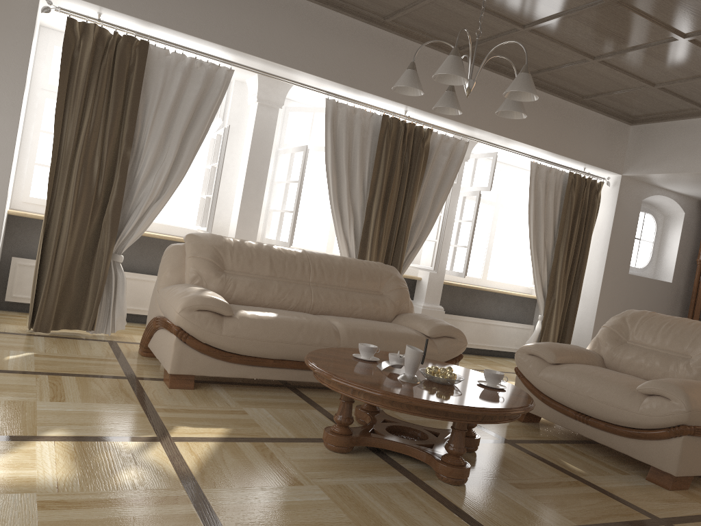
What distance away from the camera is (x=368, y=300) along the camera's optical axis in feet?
15.1

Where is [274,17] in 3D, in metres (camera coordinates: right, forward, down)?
(-0.59, 4.73, -1.91)

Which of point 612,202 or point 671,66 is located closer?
point 671,66

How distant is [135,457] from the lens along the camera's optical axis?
240 centimetres

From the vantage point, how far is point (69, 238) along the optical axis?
430 cm

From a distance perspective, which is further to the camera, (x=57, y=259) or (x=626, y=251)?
(x=626, y=251)

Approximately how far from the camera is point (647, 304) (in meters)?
7.16

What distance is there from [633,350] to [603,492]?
1390 millimetres

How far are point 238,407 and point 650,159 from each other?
5.28 meters

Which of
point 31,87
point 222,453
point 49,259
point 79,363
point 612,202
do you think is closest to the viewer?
point 222,453

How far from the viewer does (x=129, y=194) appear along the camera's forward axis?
4.58 m

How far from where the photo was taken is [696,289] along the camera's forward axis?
7.27 meters

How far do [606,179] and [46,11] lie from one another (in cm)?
575

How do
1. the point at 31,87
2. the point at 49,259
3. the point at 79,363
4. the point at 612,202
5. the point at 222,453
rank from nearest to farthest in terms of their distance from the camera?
the point at 222,453, the point at 79,363, the point at 49,259, the point at 31,87, the point at 612,202

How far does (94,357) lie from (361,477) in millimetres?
2115

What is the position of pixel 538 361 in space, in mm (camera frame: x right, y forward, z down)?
(1269, 4100, 668)

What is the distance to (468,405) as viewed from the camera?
2569 mm

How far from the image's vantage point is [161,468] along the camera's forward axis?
2331 mm

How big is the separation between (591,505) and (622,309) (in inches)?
184

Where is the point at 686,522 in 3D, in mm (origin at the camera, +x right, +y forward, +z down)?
(1534, 2767, 1181)

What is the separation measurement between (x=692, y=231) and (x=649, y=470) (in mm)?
4858

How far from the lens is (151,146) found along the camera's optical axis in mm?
4562
